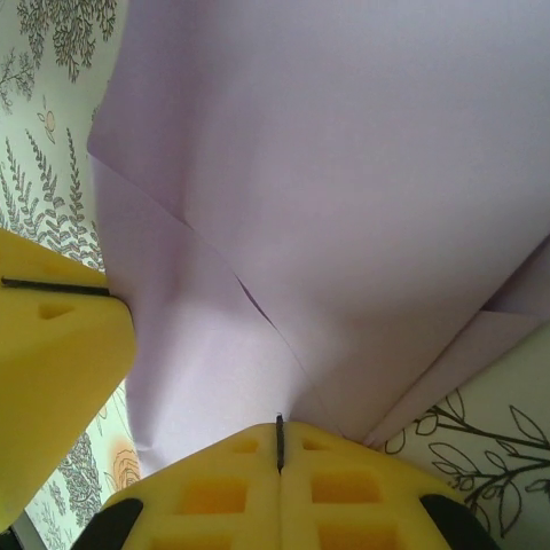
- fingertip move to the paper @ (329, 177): right by 8 mm, then up by 55 mm, then forward by 6 mm
